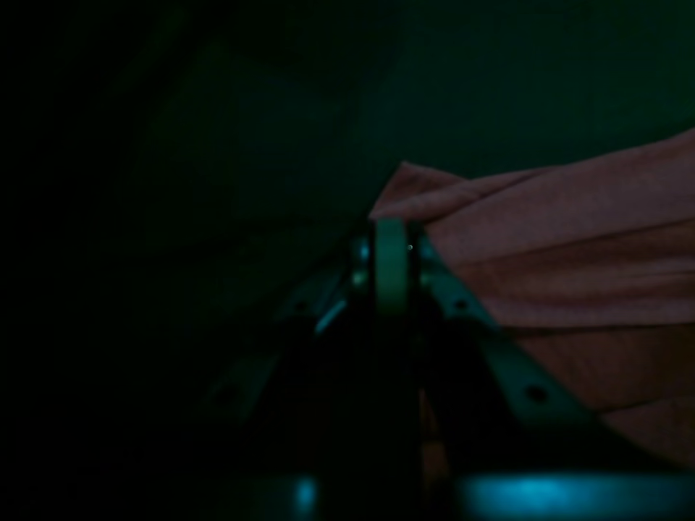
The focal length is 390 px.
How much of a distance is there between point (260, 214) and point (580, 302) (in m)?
0.208

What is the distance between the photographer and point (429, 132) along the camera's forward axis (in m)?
0.250

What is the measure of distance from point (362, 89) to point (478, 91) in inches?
3.06

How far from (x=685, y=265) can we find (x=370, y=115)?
244 mm

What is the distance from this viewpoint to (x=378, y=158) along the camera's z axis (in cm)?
24.6

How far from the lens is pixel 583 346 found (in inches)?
10.05

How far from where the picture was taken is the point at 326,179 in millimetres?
243

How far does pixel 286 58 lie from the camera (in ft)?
0.795

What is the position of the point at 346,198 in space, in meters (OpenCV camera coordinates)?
(0.000, -0.038, 0.244)

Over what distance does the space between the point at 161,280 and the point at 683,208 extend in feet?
1.098

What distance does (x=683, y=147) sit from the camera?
0.268 m

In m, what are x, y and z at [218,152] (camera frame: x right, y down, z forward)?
(-0.073, -0.063, 0.236)

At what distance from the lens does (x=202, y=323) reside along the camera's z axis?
236 mm

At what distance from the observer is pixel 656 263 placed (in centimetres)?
24.9

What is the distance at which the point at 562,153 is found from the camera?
0.850 feet

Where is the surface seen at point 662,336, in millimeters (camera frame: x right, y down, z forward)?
(238, 57, 274)

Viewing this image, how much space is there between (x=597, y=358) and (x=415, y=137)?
0.197 meters

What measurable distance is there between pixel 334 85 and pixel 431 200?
94mm
